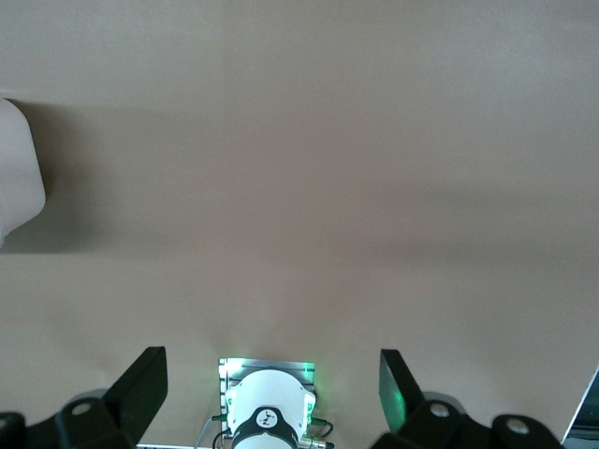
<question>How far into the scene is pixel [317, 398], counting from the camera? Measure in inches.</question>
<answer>roughly 30.4 inches</answer>
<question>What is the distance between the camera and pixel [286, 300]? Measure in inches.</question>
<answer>roughly 26.9 inches</answer>
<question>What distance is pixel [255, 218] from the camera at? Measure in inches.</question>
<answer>roughly 24.5 inches</answer>
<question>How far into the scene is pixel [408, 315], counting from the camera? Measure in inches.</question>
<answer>roughly 27.3 inches</answer>
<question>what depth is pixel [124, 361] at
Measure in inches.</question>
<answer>roughly 29.1 inches</answer>
